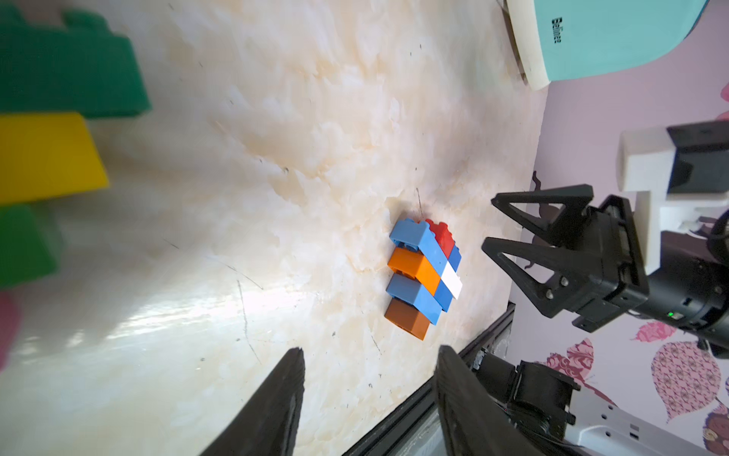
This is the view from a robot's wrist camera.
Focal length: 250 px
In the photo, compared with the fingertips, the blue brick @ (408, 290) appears higher.
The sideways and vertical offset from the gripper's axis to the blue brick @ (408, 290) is 37 mm right and 66 mm down.
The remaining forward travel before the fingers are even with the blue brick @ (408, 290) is 112 mm.
